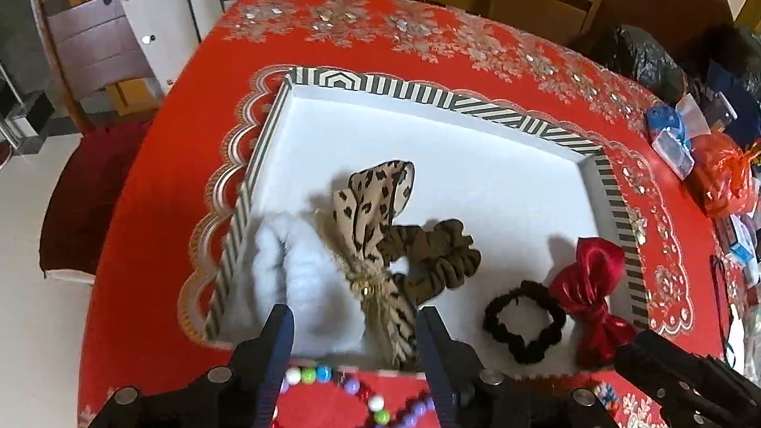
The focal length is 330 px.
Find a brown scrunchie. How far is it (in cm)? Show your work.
Location: (443, 255)
Opposite edges: (415, 225), (445, 287)
Apparent span = √((445 - 415)² + (287 - 225)²) = 69 px
Physical span ≈ 4.4 cm
Depth = focal length × physical span / apparent span = 330 × 4.4 / 69 = 21.0 cm
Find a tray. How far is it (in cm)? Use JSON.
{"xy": [529, 186], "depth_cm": 26.7}
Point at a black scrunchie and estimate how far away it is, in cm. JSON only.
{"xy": [529, 353], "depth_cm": 19.0}
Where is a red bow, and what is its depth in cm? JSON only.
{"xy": [582, 287], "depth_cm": 21.1}
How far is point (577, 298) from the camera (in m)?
0.211
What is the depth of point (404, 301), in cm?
18.5
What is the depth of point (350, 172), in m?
0.247
